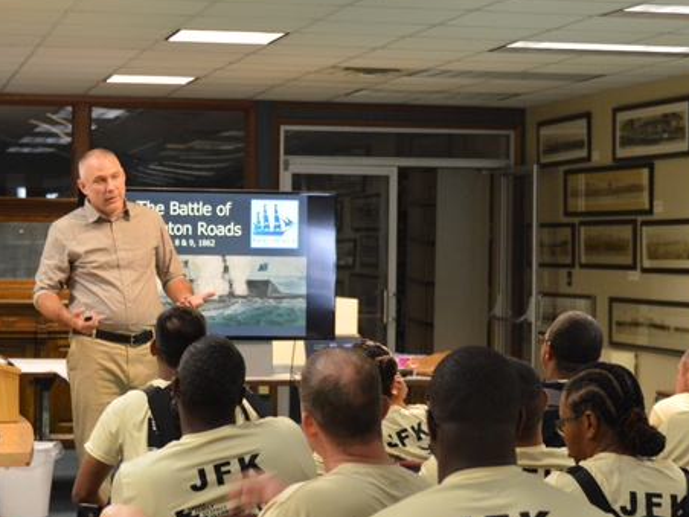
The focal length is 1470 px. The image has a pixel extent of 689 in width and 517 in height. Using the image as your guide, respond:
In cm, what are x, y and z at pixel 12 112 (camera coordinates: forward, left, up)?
(1279, 286, 126)

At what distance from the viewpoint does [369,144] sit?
13432mm

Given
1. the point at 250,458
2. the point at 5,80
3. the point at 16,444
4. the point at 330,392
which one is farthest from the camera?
the point at 5,80

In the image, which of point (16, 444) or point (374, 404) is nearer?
point (374, 404)

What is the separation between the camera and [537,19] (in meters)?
8.25

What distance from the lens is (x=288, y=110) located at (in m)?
13.1

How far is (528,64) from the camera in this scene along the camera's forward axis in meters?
10.3

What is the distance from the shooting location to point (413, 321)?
45.4 feet

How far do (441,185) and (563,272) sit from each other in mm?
1479

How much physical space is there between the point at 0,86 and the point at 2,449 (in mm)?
7264

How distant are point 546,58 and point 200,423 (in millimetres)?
6883

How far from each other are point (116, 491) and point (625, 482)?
1.20 metres

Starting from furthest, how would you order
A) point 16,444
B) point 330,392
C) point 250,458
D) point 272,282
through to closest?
point 272,282
point 16,444
point 250,458
point 330,392

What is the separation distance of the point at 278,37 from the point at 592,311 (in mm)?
4527

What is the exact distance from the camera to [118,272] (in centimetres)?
642

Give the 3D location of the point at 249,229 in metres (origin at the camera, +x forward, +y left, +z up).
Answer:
(9.30, 0.60, 0.18)

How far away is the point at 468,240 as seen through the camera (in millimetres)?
13773

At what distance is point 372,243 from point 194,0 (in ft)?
20.2

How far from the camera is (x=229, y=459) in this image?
11.6ft

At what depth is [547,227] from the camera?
43.5 ft

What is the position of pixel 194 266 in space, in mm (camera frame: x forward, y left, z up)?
(9186, 935, -48)

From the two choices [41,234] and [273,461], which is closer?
[273,461]

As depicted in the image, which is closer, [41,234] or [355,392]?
[355,392]
